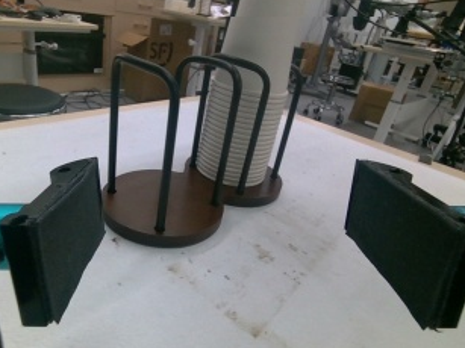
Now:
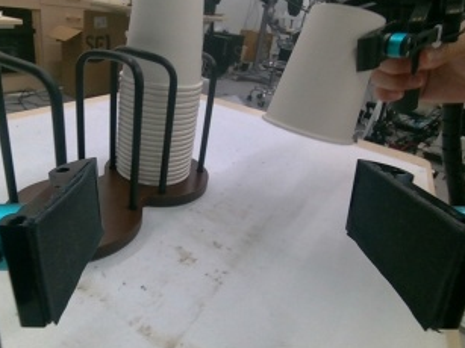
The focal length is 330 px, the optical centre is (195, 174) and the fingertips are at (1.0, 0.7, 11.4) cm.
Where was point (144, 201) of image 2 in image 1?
[223, 200]
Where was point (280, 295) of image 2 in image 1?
[358, 303]
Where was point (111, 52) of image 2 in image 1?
[211, 58]
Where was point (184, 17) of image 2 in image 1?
[281, 28]
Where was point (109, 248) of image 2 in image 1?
[194, 238]
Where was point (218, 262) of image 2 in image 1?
[295, 263]
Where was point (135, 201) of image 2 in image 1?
[217, 199]
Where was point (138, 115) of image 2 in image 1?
[232, 119]
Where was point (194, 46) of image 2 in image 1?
[285, 56]
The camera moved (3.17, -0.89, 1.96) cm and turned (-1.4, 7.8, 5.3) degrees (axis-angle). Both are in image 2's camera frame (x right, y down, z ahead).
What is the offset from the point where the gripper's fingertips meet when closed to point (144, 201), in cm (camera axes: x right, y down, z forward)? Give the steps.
Same point in image 1: (223, 200)
Lens distortion: small
Without the rotation = (223, 200) rotated by (1.4, -7.8, -5.3) degrees = (180, 191)
Disparity in x = 180 - 144 = 36 px
Pixels from centre = 180 - 195 = -15 px
Depth = (focal length * move right - pixels from centre * move ahead) / disparity = (330 * 3.17 - (-15) * 1.96) / 36 = (1046.1 - (-29.4)) / 36 = 1075.5 / 36 = 29.9 cm
Right of the camera = (x - centre x) * depth / focal length = (144 - 195) * 29.9 / 330 = -4.6 cm
Down from the camera = (y - centre y) * depth / focal length = (201 - 174) * 29.9 / 330 = 2.4 cm
From the fingertips = (right, down, depth) - fingertips = (-4.6, 2.4, 29.9) - (1.0, 0.7, 11.4) = (-5.6, 1.7, 18.5) cm
Between the fingers? no
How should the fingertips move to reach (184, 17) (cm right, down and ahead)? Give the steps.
Same point in image 1: (281, 28)
Lens distortion: small
Without the rotation = (281, 28) rotated by (1.4, -7.8, -5.3) degrees = (221, 17)
Disparity in x = 221 - 184 = 37 px
Pixels from centre = 221 - 195 = 26 px
Depth = (focal length * move right - pixels from centre * move ahead) / disparity = (330 * 3.17 - 26 * 1.96) / 37 = (1046.1 - 50.96) / 37 = 995.14 / 37 = 26.9 cm
Right of the camera = (x - centre x) * depth / focal length = (184 - 195) * 26.9 / 330 = -0.9 cm
Down from the camera = (y - centre y) * depth / focal length = (17 - 174) * 26.9 / 330 = -12.8 cm
From the fingertips = (right, down, depth) - fingertips = (-0.9, -12.8, 26.9) - (1.0, 0.7, 11.4) = (-1.9, -13.5, 15.5) cm
Between the fingers? no
